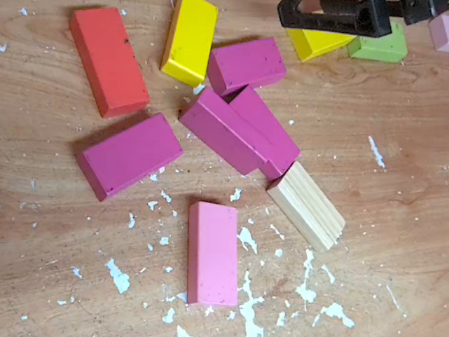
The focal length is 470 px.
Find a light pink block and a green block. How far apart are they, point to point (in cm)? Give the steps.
Light pink block: pixel (213, 221), depth ≈ 29.8 cm
Green block: pixel (391, 51), depth ≈ 41.6 cm
Gap in the image plane ≈ 21.6 cm
Depth gap = 41.6 - 29.8 = 11.8 cm
Distance = sqrt(gap in the image plane^2 + depth gap^2) = sqrt(21.6^2 + 11.8^2) = 24.6 cm
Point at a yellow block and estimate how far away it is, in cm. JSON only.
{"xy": [195, 13], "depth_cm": 32.5}
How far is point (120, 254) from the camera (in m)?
0.280
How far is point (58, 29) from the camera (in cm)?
29.0
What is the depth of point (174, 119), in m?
0.316
